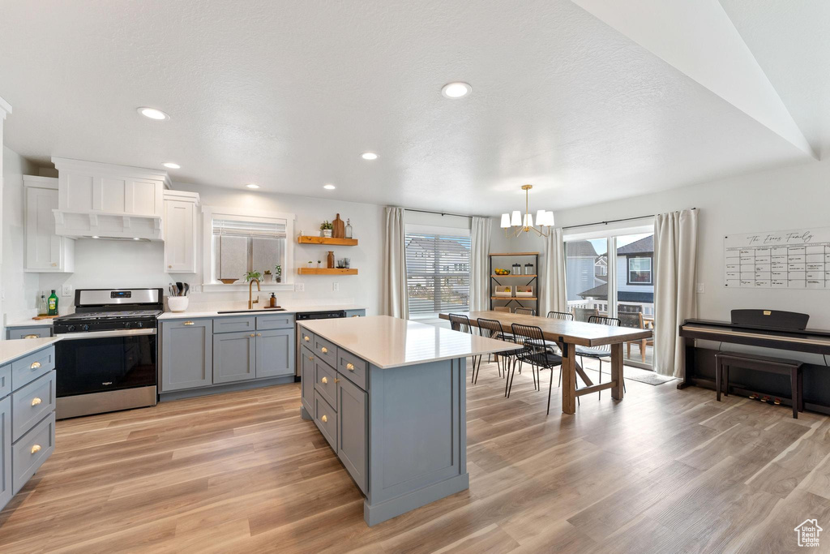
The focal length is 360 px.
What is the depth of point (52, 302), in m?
3.592
